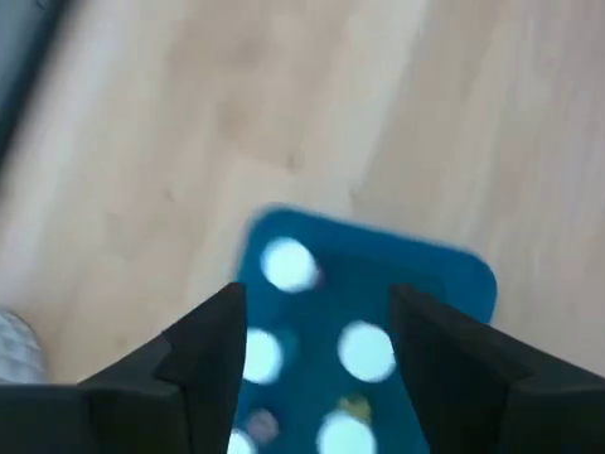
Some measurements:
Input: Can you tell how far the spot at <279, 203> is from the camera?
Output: 28.5 centimeters.
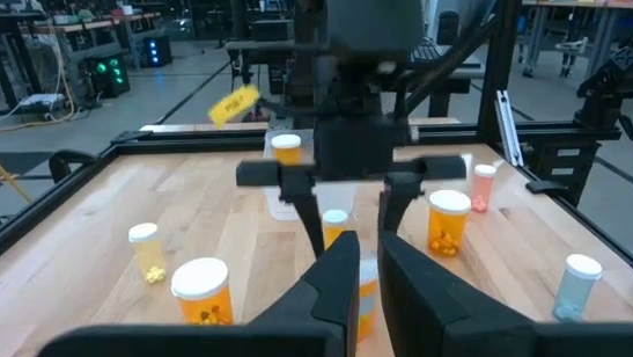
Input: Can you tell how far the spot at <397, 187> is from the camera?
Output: 28.7 centimeters.
